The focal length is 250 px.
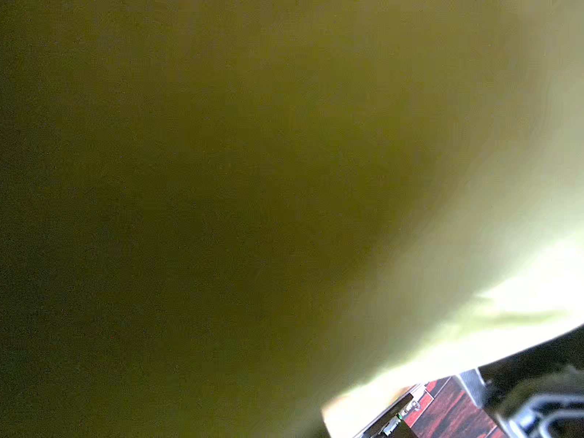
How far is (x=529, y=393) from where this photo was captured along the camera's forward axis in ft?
0.406

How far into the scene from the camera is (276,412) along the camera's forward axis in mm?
61

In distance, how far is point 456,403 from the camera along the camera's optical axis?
0.627 meters

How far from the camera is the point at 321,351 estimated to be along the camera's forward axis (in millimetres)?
66

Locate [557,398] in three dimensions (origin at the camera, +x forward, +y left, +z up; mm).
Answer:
(117, -123, -78)

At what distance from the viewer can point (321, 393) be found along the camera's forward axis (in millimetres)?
68

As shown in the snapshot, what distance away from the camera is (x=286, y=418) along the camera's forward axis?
0.209ft

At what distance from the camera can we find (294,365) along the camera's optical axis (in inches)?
2.49

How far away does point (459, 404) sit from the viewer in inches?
24.47

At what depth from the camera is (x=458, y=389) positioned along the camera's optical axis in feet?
2.071
